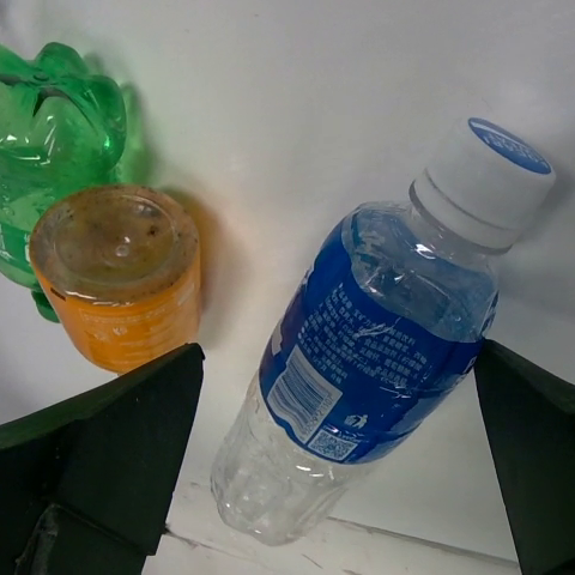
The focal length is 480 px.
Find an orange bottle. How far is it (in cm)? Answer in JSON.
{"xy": [114, 248], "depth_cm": 18.4}
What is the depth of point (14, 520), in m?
0.068
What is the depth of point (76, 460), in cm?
8.2
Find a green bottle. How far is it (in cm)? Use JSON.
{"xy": [47, 119], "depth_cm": 17.7}
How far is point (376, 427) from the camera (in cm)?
13.7
